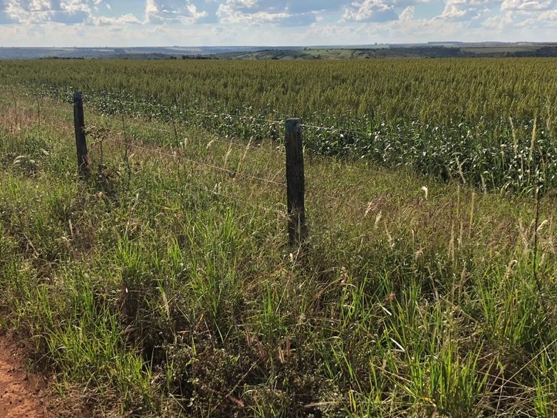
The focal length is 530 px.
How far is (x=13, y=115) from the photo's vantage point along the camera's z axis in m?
12.7

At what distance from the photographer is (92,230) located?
599cm

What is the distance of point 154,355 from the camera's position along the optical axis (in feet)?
13.5

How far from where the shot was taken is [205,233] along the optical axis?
4.91 meters

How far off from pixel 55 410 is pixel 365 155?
9451 mm

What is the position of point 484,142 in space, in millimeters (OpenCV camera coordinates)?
(4446, -1445, 11174)

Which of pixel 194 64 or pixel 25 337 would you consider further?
pixel 194 64

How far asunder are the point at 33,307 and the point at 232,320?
201cm

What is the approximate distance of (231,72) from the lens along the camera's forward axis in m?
30.5

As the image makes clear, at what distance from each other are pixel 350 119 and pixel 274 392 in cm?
1165

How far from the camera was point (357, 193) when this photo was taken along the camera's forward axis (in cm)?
662

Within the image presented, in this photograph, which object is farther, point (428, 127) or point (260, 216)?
point (428, 127)

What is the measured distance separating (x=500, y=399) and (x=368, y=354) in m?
0.89

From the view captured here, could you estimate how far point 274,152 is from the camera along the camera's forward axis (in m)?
10.4

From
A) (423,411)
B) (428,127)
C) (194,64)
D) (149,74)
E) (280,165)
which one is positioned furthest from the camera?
(194,64)

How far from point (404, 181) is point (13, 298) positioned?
21.7 ft

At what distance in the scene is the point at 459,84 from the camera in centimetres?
1919

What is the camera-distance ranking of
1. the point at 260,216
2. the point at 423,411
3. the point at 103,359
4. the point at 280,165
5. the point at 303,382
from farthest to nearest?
the point at 280,165, the point at 260,216, the point at 103,359, the point at 303,382, the point at 423,411

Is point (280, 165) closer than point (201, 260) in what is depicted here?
No

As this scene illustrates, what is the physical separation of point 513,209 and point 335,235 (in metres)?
2.79

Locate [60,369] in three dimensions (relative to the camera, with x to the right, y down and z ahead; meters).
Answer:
(-1.70, 1.25, 4.29)

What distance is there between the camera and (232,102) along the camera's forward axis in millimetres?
19481

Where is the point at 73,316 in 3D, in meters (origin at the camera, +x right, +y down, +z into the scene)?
(-1.70, 0.89, 4.52)
